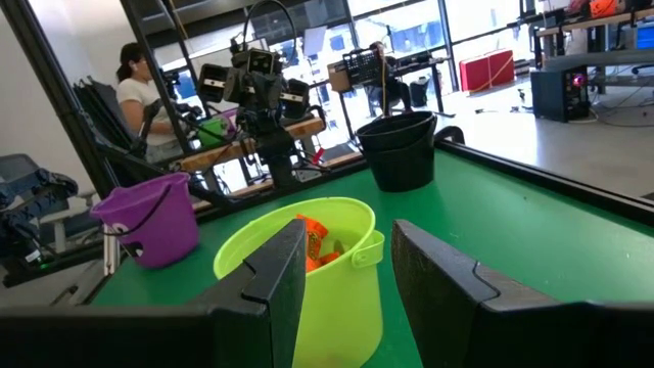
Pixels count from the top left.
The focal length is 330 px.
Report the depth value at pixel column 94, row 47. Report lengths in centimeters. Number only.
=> 275.6
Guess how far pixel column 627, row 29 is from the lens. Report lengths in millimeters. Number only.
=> 2895
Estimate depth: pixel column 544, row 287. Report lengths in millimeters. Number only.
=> 302
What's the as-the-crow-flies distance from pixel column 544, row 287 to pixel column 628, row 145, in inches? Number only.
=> 107.1
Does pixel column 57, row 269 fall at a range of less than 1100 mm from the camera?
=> yes
